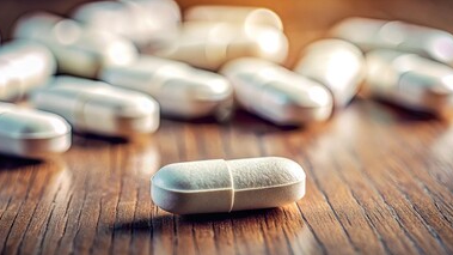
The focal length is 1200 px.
| depth gap the spot at <204, 135> vs the white capsule pill @ <227, 184> | 3.1 cm |
| the spot at <215, 49> distance to camera | 19.0 cm |
| the spot at <355, 102> vs the spot at <129, 216> nearer | the spot at <129, 216> |
| the blurred pill @ <222, 44> depth value | 19.0 cm |
| point-to-point distance the white capsule pill @ <227, 184>–the blurred pill @ <222, 44> | 5.8 cm |
